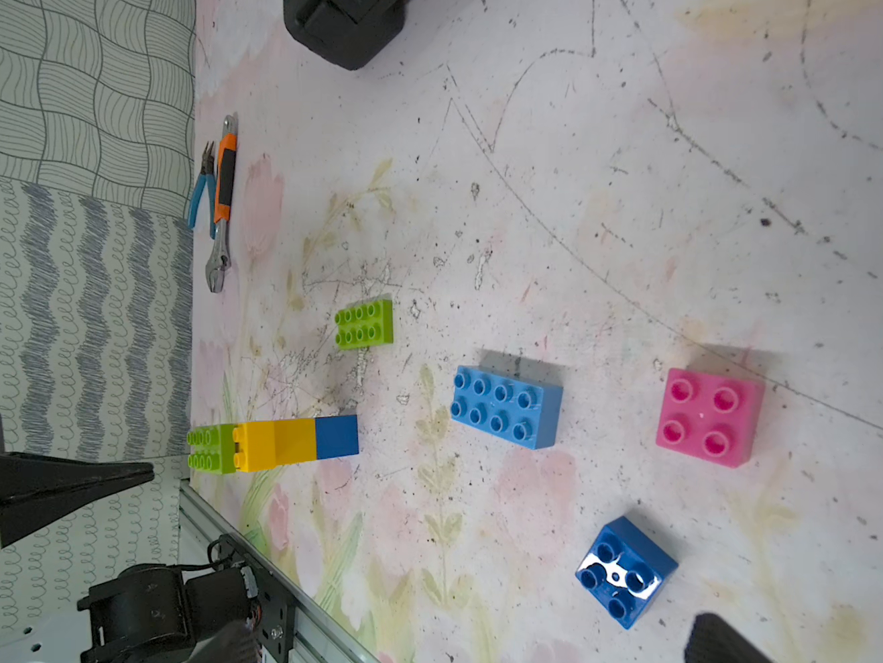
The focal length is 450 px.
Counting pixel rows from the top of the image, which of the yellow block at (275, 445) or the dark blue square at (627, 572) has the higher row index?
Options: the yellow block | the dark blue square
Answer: the dark blue square
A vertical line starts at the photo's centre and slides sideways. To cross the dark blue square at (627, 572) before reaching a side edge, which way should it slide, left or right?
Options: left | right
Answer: right
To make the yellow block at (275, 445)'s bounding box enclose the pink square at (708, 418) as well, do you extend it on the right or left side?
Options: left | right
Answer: right
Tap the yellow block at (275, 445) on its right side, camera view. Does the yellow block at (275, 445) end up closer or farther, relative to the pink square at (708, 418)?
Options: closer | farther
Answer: farther
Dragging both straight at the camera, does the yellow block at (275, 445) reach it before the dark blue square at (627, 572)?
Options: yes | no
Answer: no
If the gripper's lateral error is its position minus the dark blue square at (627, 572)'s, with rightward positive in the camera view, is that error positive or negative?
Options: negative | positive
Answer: negative
